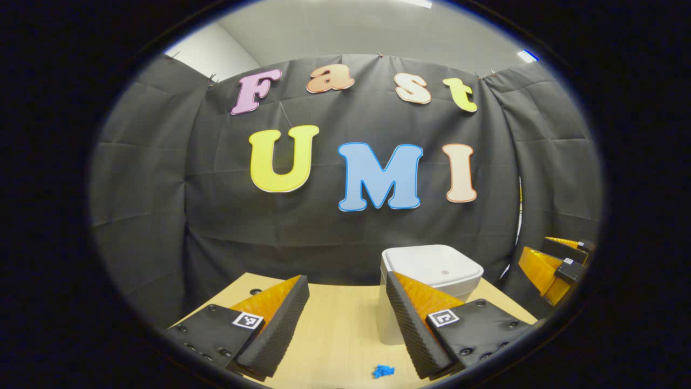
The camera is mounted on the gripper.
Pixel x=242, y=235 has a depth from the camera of 1.015 m.
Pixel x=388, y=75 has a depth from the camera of 1.003 m.
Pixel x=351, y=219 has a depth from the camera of 1.003 m.
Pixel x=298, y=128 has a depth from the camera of 1.017 m.
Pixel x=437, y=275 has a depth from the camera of 0.366 m.
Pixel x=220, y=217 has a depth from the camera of 1.000 m.
